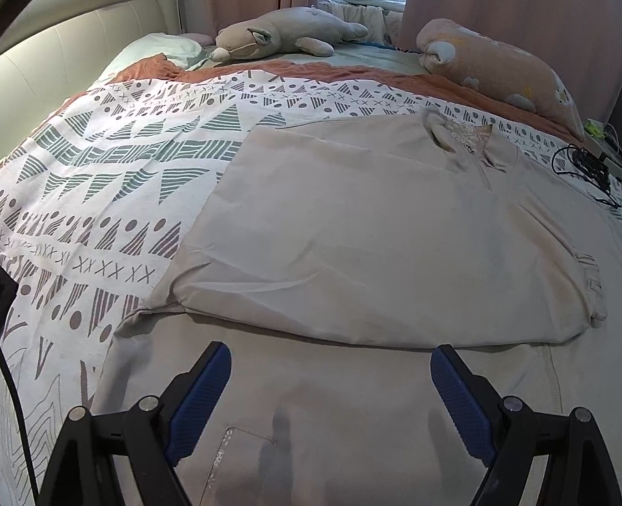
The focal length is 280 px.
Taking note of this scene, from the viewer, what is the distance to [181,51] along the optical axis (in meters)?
0.742

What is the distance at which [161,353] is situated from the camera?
16.8 centimetres

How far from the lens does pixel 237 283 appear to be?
0.196 meters

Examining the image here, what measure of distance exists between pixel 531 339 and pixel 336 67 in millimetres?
776

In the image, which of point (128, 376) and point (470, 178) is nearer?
point (128, 376)

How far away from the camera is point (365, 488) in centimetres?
11.2

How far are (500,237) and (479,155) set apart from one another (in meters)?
0.206

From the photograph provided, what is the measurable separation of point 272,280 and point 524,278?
219mm

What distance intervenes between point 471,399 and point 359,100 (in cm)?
52.8

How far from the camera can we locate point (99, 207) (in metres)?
0.283

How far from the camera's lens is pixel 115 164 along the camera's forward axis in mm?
355

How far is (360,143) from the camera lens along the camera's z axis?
34.5cm

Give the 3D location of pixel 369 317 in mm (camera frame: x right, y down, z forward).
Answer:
(40, 44, 186)

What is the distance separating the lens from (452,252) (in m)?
0.215

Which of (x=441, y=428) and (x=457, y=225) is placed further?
(x=457, y=225)

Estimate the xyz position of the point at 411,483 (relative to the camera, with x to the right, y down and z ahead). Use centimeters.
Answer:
(5.5, 13.0, 11.1)

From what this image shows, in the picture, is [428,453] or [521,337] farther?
[521,337]

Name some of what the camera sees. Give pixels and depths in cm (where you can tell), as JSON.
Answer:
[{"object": "padded headboard", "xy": [57, 67]}, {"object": "pink rolled pillow", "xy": [498, 64], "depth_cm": 55.9}, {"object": "pocket", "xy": [239, 463], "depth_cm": 12.2}, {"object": "large beige garment", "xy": [353, 235], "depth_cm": 24.0}, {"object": "patterned blanket", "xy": [103, 190], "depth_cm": 31.0}, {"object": "plush toy", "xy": [275, 37], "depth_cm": 72.6}]
